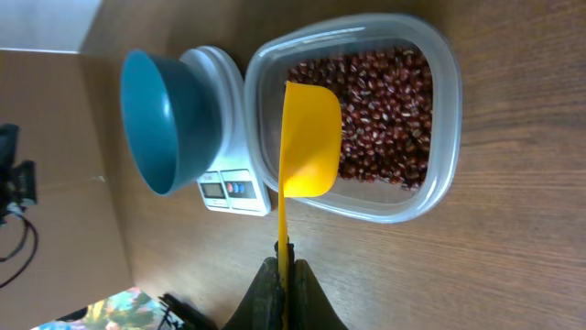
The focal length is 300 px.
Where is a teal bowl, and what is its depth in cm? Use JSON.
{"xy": [166, 159], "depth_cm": 41.9}
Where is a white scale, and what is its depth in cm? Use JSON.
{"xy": [233, 189], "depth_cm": 39.7}
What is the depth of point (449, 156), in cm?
17.2
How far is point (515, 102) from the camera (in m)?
0.18
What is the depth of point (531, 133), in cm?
17.7
